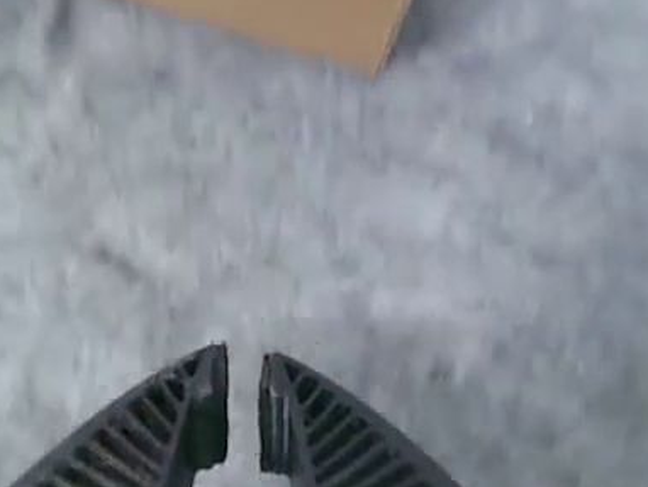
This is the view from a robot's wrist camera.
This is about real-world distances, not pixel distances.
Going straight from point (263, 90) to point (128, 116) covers 33 mm.
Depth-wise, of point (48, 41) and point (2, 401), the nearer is point (2, 401).
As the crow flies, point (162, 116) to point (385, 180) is 55 mm.
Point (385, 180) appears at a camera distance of 179 mm.
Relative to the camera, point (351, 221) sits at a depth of 175 mm.
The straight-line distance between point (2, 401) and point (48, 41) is 85 mm.
